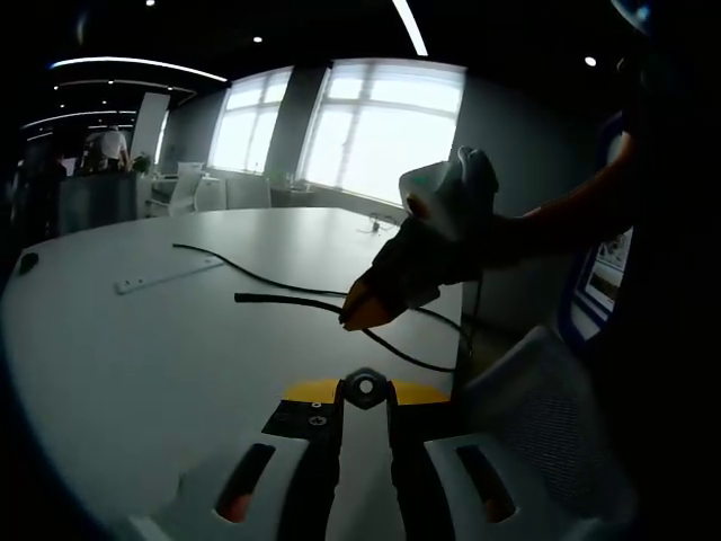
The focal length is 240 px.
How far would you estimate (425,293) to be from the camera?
22.0cm

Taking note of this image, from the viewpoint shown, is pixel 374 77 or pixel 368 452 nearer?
pixel 368 452

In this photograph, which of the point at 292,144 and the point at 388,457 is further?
the point at 292,144

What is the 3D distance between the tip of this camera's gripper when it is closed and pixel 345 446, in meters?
0.16

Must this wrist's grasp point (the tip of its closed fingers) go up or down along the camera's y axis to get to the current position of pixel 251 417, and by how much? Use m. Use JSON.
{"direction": "down", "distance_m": 0.102}

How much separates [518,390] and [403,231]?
0.25 metres

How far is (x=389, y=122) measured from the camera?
2.33 m

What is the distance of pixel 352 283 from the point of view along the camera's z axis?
62.8cm

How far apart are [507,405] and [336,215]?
63.93 inches

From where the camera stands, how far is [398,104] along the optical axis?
223.0 cm

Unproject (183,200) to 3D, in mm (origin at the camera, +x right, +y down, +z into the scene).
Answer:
(-1977, -790, 1958)

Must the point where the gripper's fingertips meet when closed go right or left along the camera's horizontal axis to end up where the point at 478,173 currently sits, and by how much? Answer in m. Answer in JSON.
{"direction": "right", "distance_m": 0.084}

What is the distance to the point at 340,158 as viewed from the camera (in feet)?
8.85

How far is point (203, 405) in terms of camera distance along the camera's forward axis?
0.19 m

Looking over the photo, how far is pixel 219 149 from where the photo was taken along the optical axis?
3707 mm

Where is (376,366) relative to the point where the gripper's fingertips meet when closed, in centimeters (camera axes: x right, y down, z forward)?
(1.6, 8.7, 23.3)

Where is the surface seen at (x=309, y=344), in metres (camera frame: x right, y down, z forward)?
(-0.087, 0.114, 0.360)

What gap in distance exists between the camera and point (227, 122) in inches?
138.86

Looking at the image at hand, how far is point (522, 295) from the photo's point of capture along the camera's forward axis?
77.44 inches

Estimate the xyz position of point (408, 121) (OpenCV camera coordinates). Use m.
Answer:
(0.488, -1.677, 2.229)

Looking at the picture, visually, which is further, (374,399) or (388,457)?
(388,457)

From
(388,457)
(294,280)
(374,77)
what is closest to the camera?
(388,457)

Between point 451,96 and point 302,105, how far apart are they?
2.07m

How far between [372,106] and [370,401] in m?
3.07

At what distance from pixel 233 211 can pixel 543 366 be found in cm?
136.9

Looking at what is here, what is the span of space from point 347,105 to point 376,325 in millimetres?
3168

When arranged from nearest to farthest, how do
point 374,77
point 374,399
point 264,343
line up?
point 374,399, point 264,343, point 374,77
